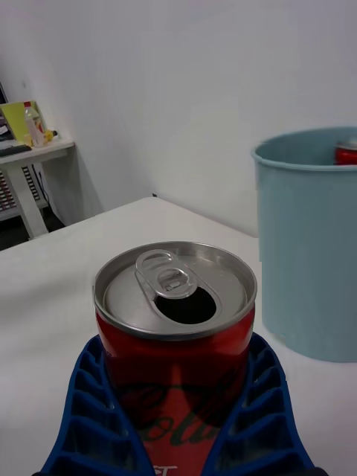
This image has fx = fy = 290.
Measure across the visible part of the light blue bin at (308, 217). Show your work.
True size ≈ 26.1 cm
Edges: (304, 132), (304, 355)
Apparent size = 355 − 132 = 223 px
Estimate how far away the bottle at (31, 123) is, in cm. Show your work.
True size ≈ 6.9 cm
Edges: (26, 126), (40, 121)
Apparent size = √((40 − 26)² + (126 − 121)²) = 15 px
Distance = focal length × true size ÷ apparent size = 290 × 6.9 ÷ 15 = 133.4 cm
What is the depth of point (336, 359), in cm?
31.6
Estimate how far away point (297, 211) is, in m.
0.254
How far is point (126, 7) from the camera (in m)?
0.665
